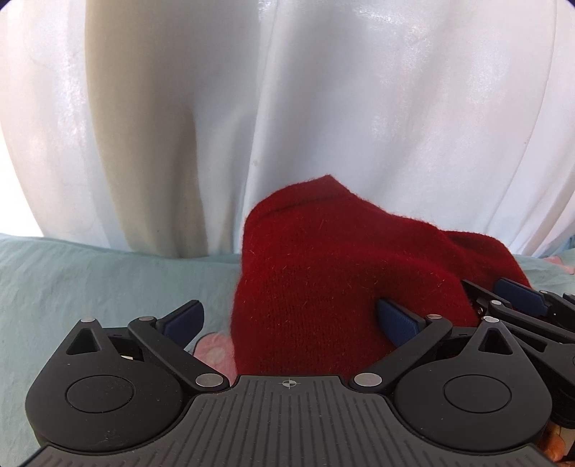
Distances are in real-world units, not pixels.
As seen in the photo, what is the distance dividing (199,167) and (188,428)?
23.5 centimetres

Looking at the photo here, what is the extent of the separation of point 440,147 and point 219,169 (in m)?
0.231

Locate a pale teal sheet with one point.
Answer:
(90, 280)

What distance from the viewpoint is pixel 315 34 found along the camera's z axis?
168 mm

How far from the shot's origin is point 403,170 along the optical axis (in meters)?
0.264

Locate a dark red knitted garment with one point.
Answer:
[323, 280]

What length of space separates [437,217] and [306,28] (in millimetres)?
268

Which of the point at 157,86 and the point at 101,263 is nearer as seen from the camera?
the point at 157,86

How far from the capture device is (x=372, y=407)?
0.050 m

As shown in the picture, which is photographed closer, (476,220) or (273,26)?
(273,26)

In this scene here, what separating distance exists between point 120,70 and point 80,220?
208mm

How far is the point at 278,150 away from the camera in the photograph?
23.7 centimetres

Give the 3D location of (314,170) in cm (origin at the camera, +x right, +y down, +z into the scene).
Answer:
(2.4, -6.6, 25.4)

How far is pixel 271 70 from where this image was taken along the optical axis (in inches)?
7.56

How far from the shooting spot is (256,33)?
17.1cm

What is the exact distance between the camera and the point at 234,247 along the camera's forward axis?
0.289 meters

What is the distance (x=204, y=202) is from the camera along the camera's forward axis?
0.877 ft

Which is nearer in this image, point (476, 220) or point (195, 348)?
point (195, 348)

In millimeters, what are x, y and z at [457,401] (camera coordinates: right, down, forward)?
(40, 39, 46)
